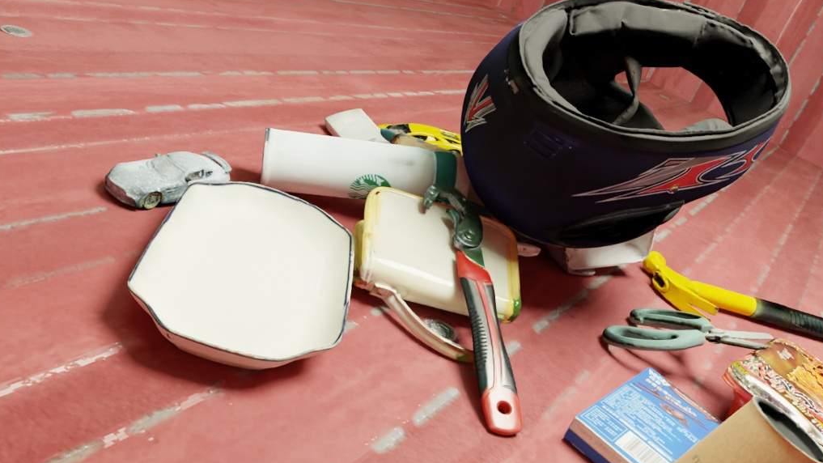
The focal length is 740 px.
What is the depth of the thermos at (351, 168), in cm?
81.1
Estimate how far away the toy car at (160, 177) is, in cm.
70.8
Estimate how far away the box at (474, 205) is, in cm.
91.4
